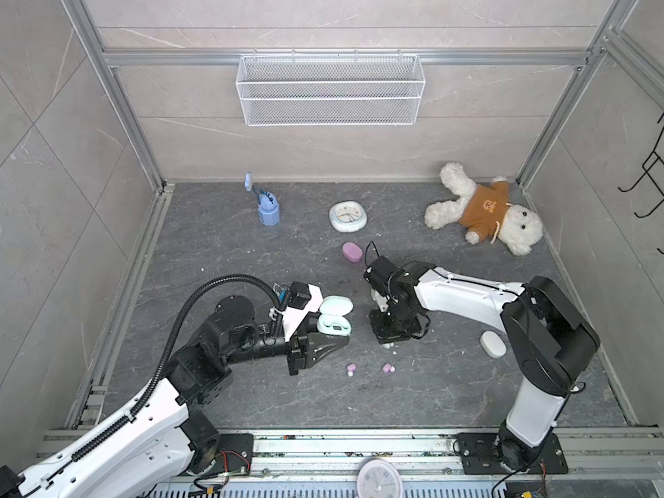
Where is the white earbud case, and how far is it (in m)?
(497, 351), 0.863 m
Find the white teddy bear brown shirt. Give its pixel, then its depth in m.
(488, 209), 1.057 m
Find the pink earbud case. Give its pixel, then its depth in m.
(351, 250), 1.040 m
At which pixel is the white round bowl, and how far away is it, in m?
(345, 216), 1.113 m
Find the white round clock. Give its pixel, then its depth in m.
(380, 484), 0.701 m
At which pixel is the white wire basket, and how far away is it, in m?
(393, 96), 0.901 m
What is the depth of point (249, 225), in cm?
112.0
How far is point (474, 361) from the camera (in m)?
0.874
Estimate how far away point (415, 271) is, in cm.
69.4
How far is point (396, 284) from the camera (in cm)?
69.3
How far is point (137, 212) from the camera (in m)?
1.187
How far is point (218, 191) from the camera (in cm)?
121.5
